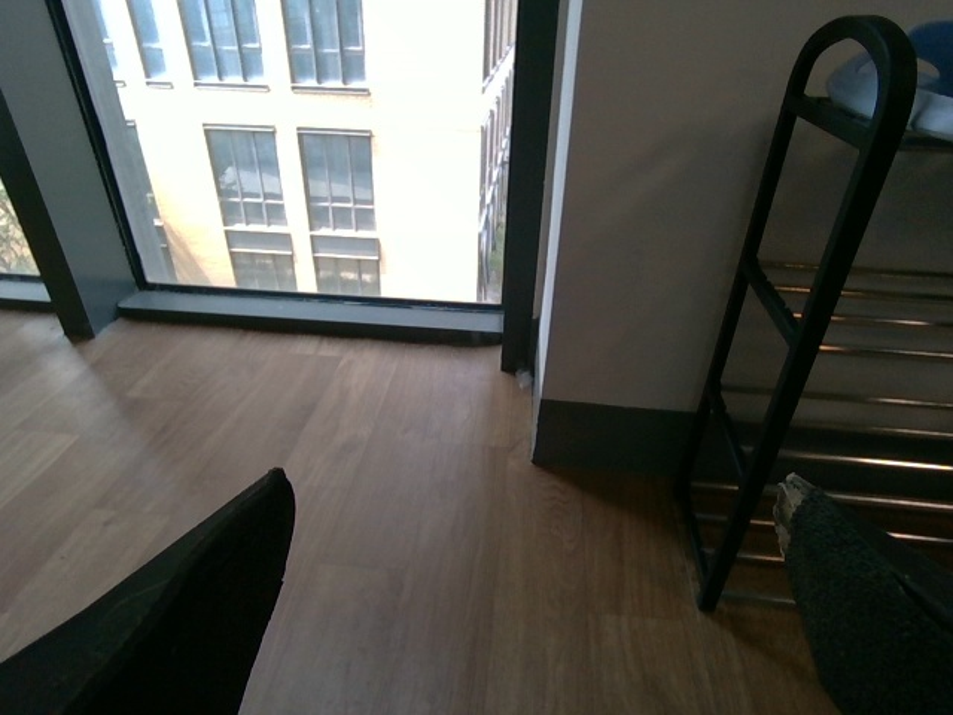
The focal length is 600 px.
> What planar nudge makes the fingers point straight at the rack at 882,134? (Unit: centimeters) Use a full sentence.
Relative to where the gripper currently aims, the rack at 882,134 lies 24.3 cm right and 1.1 cm up.
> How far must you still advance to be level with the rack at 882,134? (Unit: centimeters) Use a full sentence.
Projected onto the approach axis, the distance from the fingertips to the rack at 882,134 comes to 30.8 cm.
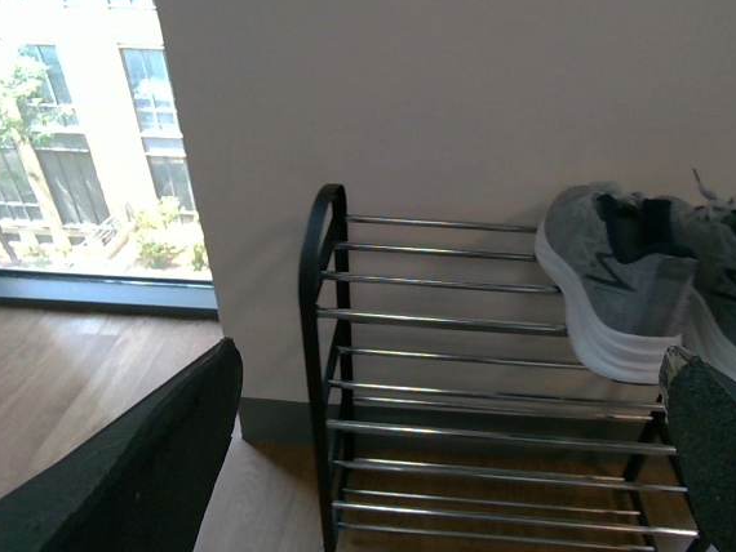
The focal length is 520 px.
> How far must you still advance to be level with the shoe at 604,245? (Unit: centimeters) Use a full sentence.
Projected onto the approach axis, the distance from the fingertips to the shoe at 604,245 comes to 24.4 cm.
